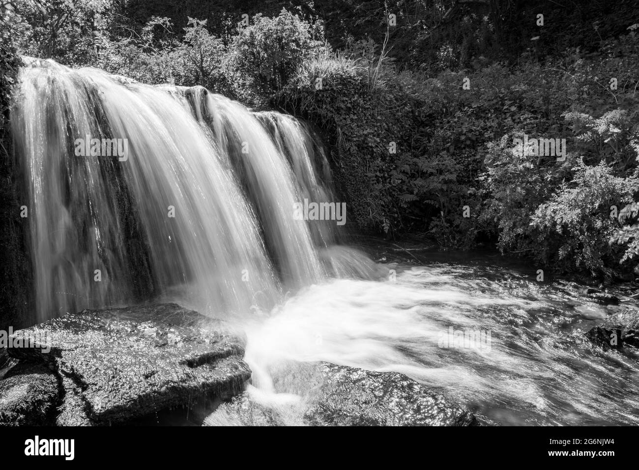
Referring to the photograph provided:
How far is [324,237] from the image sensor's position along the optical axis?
27.6ft

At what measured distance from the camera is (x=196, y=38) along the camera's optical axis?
10430mm

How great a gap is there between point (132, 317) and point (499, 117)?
863cm

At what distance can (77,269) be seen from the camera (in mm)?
4484

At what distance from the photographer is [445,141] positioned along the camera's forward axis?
9.81m

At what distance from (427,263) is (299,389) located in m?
5.11

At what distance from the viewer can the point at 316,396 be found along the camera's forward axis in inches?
128

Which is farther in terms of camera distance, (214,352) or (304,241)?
(304,241)

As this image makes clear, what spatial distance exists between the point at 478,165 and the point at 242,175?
17.3 ft

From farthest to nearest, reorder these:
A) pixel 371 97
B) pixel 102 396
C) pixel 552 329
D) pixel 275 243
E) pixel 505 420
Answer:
pixel 371 97 > pixel 275 243 > pixel 552 329 > pixel 505 420 > pixel 102 396

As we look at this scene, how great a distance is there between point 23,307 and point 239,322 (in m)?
2.15

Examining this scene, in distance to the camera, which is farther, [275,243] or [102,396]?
[275,243]

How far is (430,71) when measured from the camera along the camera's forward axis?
1564 centimetres

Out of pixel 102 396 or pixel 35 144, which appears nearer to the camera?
pixel 102 396

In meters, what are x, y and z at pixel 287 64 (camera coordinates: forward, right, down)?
(9.50, -0.71, -3.81)

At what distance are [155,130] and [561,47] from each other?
45.3 ft

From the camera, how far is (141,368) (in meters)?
2.96

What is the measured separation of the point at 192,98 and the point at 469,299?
5.09 metres

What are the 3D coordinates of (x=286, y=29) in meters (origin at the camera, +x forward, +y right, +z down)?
(9.30, -0.72, -4.49)

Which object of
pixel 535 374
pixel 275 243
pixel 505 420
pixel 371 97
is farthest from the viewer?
pixel 371 97

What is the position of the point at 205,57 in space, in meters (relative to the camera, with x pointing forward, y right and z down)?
(10.60, -2.84, -4.42)

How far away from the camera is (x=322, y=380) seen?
3369 mm

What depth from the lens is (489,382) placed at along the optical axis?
12.5 feet
